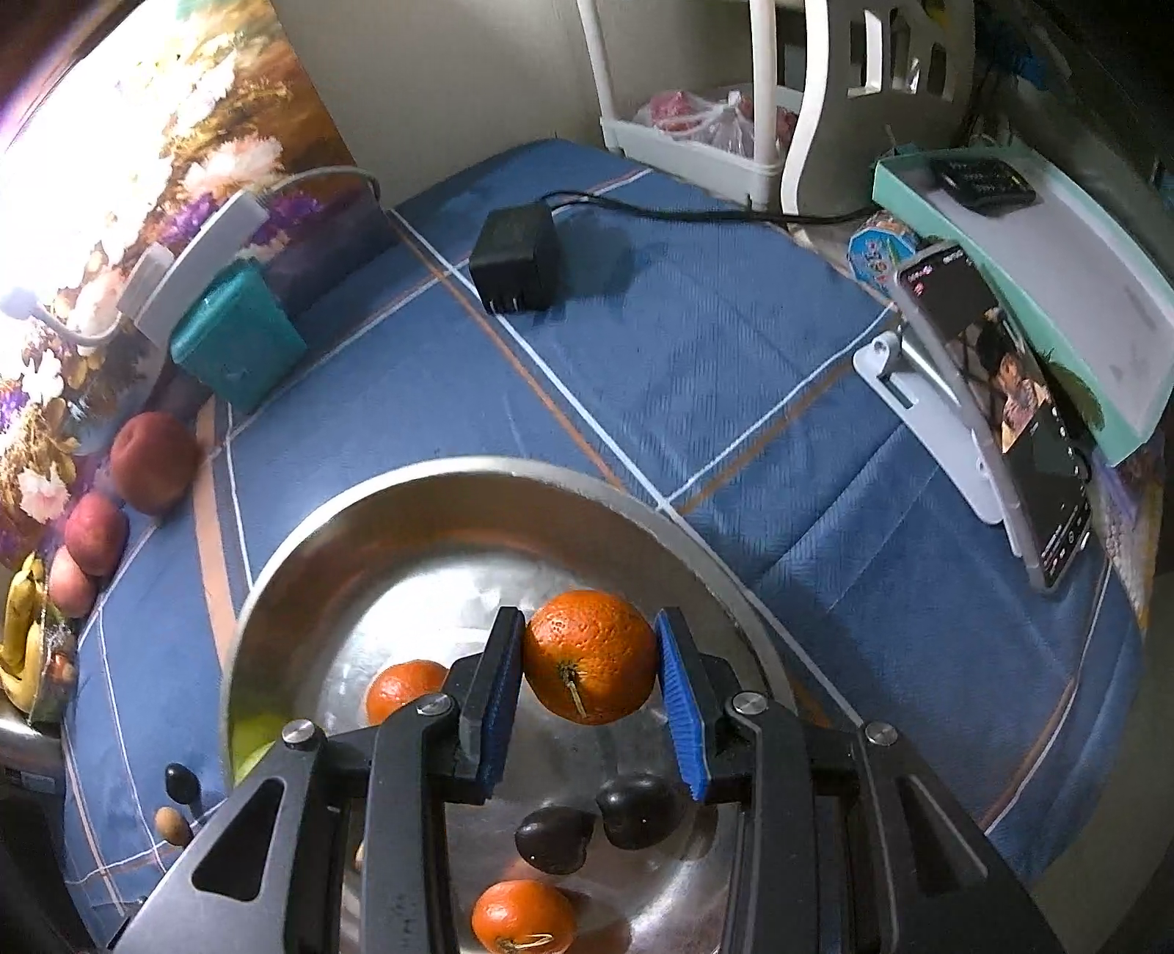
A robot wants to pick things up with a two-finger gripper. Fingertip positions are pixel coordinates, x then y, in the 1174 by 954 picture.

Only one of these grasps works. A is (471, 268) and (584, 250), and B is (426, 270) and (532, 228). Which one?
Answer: A

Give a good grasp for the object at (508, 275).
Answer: [[461, 280], [588, 277]]

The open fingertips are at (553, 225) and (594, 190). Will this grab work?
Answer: Yes

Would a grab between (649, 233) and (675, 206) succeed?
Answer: No

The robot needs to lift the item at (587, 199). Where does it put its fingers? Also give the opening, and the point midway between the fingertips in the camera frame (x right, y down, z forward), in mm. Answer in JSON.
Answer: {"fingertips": [[577, 218], [607, 192]], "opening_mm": 43, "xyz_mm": [6, -215, 270]}

